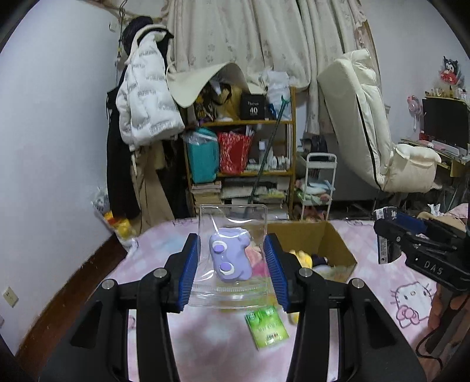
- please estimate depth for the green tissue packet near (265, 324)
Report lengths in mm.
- 236 millimeters, roughly.
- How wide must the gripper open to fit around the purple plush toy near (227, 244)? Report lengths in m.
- Probably around 0.022 meters.
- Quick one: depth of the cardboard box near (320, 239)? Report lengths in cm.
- Around 38.0 centimeters.
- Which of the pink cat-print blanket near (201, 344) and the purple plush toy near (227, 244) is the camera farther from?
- It's the pink cat-print blanket.
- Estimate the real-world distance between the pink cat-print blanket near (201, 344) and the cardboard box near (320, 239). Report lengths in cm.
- Somewhere around 33.6 centimeters.
